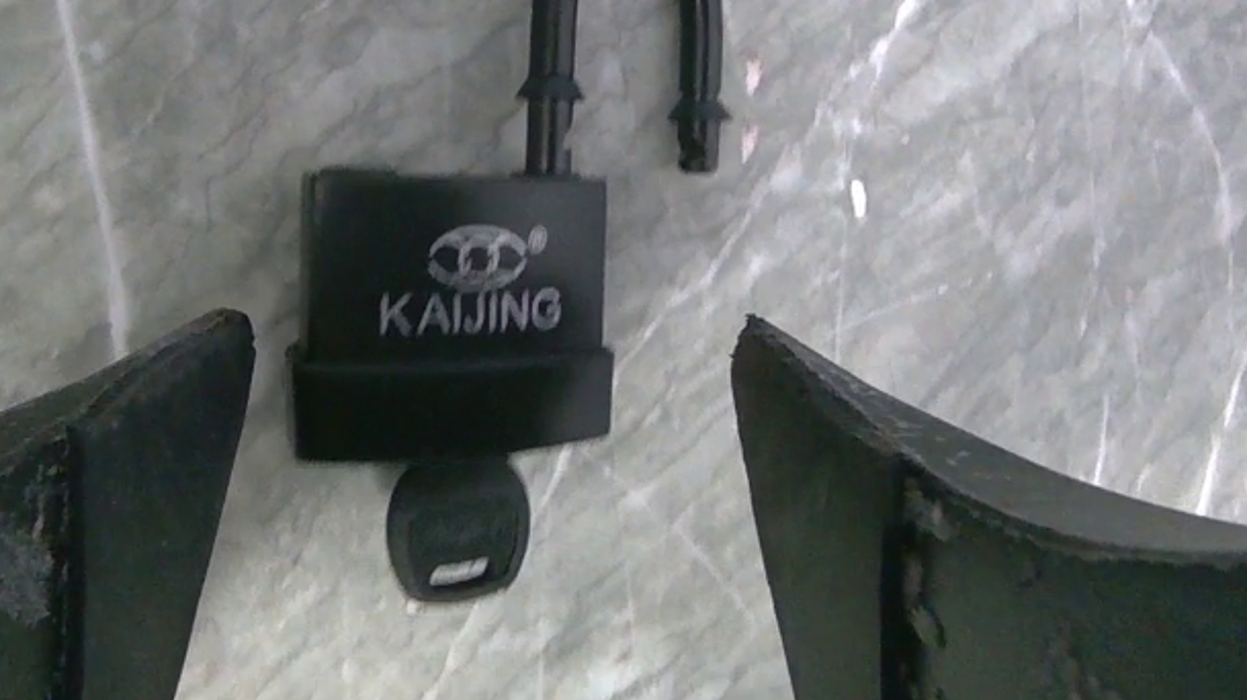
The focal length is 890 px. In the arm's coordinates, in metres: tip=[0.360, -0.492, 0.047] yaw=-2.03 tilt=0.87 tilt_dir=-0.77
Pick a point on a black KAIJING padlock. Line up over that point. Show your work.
Black KAIJING padlock: at (451, 312)
Spot straight below the gripper: (492, 330)
Error right in the image ≈ -0.007 m
Error up in the image ≈ 0.003 m
Image right, in the arm's axes = (cos(yaw), sin(yaw)) = (cos(-2.03), sin(-2.03)) = (-0.443, -0.896)
Image up, in the arm's axes = (-sin(yaw), cos(yaw)) = (0.896, -0.443)
Move = error right × image right + error up × image up = -0.007 × (-0.443, -0.896) + 0.003 × (0.896, -0.443) = (0.006, 0.005) m
New position = tip + move = (0.360, -0.492) + (0.006, 0.005) = (0.366, -0.487) m
Distance to move = √(0.006² + 0.005²) = 0.008 m
Lined up before moving (within 0.02 m)? 0.008 < 0.02, so yes
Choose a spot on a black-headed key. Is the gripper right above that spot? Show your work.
Black-headed key: at (461, 531)
Spot straight below the gripper: (492, 330)
Error right in the image ≈ -0.003 m
Error up in the image ≈ -0.038 m
Image right, in the arm's axes = (cos(yaw), sin(yaw)) = (cos(-2.03), sin(-2.03)) = (-0.443, -0.896)
Image up, in the arm's axes = (-sin(yaw), cos(yaw)) = (0.896, -0.443)
Move = error right × image right + error up × image up = -0.003 × (-0.443, -0.896) + (-0.038) × (0.896, -0.443) = (-0.033, 0.020) m
New position = tip + move = (0.360, -0.492) + (-0.033, 0.020) = (0.327, -0.472) m
Distance to move = √((-0.033)² + 0.020²) = 0.039 m
Lined up (within 0.02 m)? 0.039 ≥ 0.02, so no
